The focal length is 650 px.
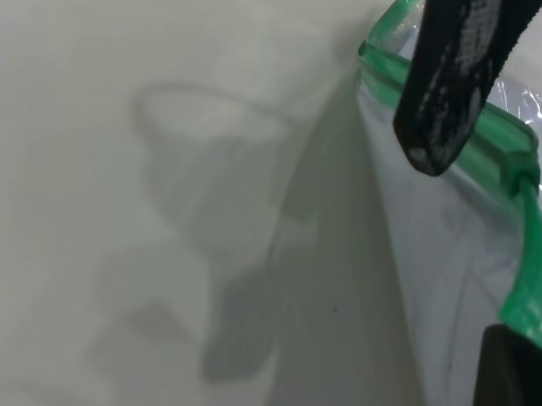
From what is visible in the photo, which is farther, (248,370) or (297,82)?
(297,82)

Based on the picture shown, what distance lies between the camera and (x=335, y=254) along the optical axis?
0.260 metres

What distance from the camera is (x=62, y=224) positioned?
233 millimetres

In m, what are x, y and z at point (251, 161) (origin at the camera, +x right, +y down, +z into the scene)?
(-0.008, -0.018, 0.277)

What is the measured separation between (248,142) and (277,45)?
0.071m

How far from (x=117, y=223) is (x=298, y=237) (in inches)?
2.74

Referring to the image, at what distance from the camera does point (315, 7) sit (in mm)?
356

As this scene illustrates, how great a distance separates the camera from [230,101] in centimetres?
29.5

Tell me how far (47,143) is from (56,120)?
1.2cm

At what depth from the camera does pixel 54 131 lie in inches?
10.11

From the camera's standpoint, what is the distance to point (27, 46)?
10.99 inches

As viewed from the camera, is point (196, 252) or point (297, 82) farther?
point (297, 82)

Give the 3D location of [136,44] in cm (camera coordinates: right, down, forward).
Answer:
(-6.0, -7.1, 29.9)

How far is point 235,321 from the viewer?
0.228 m

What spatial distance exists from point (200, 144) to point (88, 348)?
101 mm

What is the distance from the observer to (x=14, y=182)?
23.8 cm

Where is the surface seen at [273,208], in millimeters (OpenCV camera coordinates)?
(1, 2, 265)

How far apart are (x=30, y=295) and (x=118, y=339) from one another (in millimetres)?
32

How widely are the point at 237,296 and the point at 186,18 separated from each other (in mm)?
152

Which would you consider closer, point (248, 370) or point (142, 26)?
point (248, 370)

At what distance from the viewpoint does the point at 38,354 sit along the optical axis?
0.665 ft
